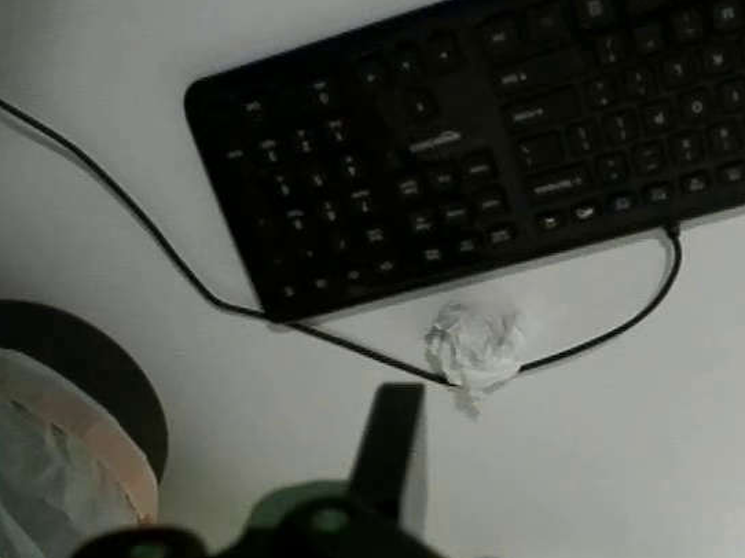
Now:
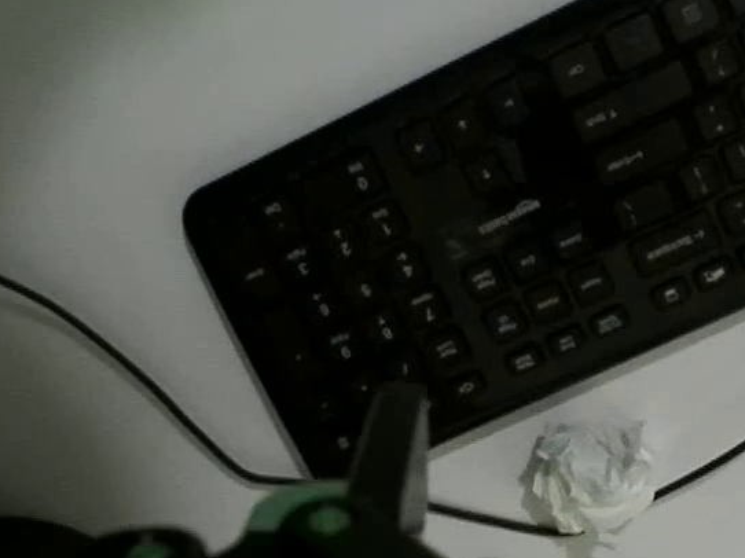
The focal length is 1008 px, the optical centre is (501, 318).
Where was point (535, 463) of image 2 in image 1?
[433, 330]
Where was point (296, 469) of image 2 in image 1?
[254, 303]
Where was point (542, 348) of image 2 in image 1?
[447, 246]
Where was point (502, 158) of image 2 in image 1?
[433, 97]
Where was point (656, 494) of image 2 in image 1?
[521, 367]
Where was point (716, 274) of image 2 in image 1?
[587, 212]
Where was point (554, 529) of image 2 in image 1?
[444, 380]
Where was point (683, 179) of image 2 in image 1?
[571, 136]
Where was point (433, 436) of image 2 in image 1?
[357, 298]
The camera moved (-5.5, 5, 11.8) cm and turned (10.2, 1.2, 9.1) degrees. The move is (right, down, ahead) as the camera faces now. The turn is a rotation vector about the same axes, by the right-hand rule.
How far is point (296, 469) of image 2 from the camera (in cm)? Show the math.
In image 1: (254, 303)
Lens distortion: small
Without the rotation = (254, 303) rotated by (-10.2, -1.2, -9.1) degrees = (242, 526)
Disparity in y = 526 - 469 = 57 px
Pixels from centre = 526 - 318 = 208 px
Depth = (focal length * move down - pixels from centre * move ahead) / disparity = (1008 * 5 - 208 * 11.8) / 57 = (5040 - 2454.4) / 57 = 2585.6 / 57 = 45.4 cm
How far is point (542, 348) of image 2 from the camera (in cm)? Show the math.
In image 1: (447, 246)
Lens distortion: small
Without the rotation = (447, 246) rotated by (-10.2, -1.2, -9.1) degrees = (429, 436)
Disparity in x = 429 - 542 = -113 px
Pixels from centre = 429 - 501 = -72 px
Depth = (focal length * move right - pixels from centre * move ahead) / disparity = (1008 * (-5.5) - (-72) * 11.8) / (-113) = (-5544 - (-849.6)) / (-113) = -4694.4 / (-113) = 41.5 cm
